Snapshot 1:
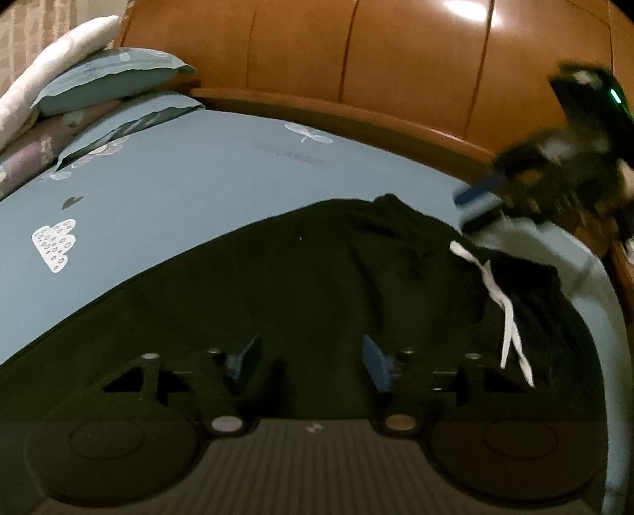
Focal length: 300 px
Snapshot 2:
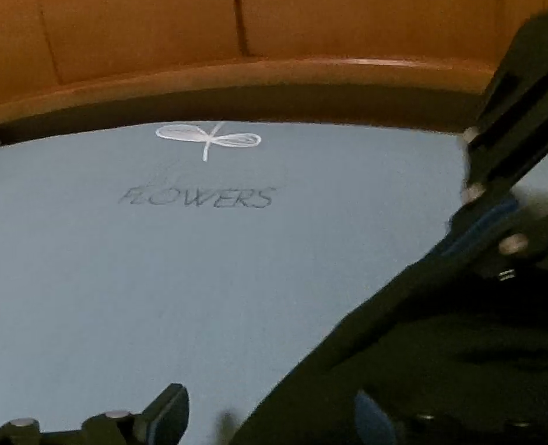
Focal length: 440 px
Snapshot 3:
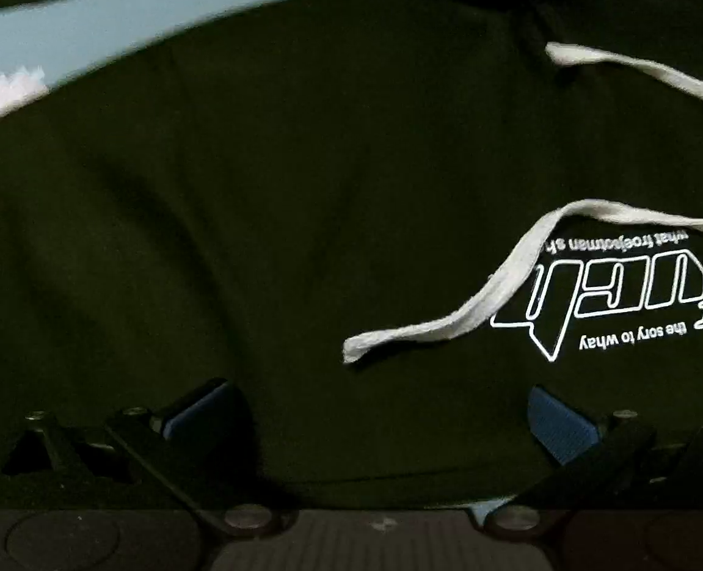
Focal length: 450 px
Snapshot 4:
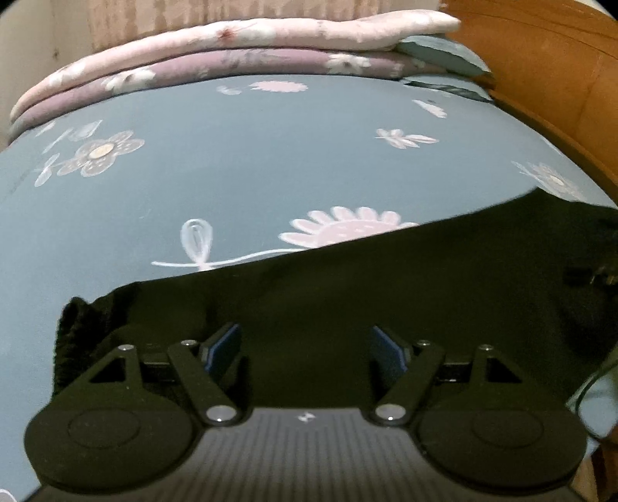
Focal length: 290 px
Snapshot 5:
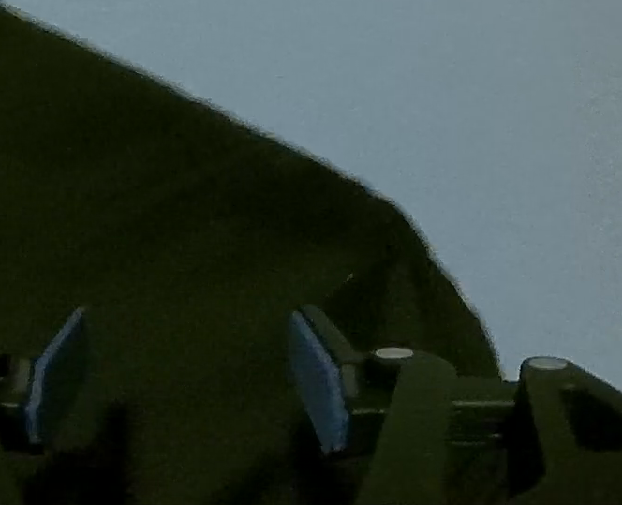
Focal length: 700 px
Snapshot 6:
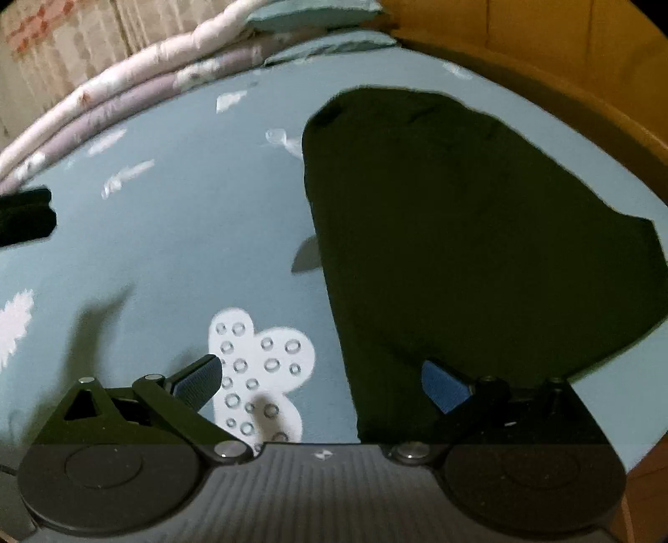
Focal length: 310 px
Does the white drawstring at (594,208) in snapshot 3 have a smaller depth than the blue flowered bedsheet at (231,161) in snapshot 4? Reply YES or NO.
YES
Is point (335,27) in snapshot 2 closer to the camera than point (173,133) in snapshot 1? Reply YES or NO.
YES
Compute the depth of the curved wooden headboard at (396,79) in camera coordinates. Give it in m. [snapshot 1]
0.451 metres
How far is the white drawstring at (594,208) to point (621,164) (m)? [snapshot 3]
0.032 metres
